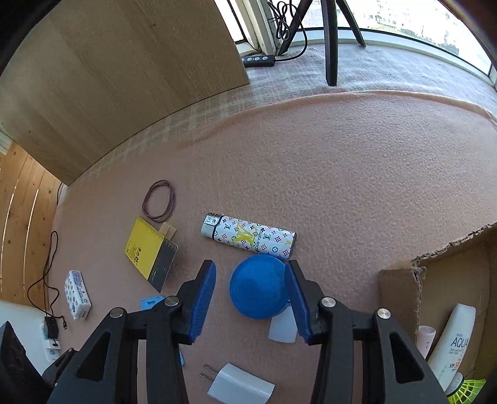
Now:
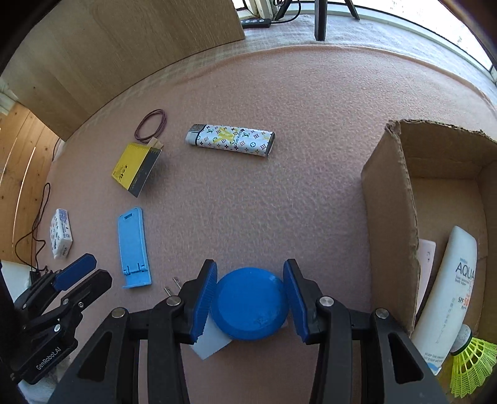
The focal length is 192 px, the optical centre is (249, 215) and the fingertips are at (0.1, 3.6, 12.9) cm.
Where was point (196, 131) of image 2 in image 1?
[212, 223]
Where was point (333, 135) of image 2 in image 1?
[355, 228]
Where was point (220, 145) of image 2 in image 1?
[240, 246]
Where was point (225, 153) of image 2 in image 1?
[245, 251]
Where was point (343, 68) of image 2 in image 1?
[362, 128]
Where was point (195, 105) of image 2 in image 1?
[205, 181]
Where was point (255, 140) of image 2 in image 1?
[277, 244]
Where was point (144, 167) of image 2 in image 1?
[161, 259]
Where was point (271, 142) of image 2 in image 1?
[293, 246]
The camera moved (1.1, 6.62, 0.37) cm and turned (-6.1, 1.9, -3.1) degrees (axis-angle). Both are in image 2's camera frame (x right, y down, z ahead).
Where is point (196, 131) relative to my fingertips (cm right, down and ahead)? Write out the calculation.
Same point in image 1: (212, 223)
Lens distortion: too large to triangulate
Estimated depth ≈ 16.2 cm
Right of the camera ≈ -5.0 cm
Down from the camera ≈ -7.9 cm
From the fingertips = (right, down, depth) - fingertips = (-5.0, -7.9, 16.2) - (0.1, 3.6, 12.9) = (-5.1, -11.5, 3.3) cm
Between the fingers? no
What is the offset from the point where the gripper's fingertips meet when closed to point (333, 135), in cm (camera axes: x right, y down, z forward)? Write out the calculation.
Same point in image 1: (355, 228)
Lens distortion: too large to triangulate
Estimated depth ≈ 13.9 cm
Right of the camera ≈ 7.0 cm
Down from the camera ≈ -6.7 cm
From the fingertips = (right, down, depth) - fingertips = (7.0, -6.7, 13.9) - (0.1, 3.6, 12.9) = (6.9, -10.3, 1.0) cm
Between the fingers? no
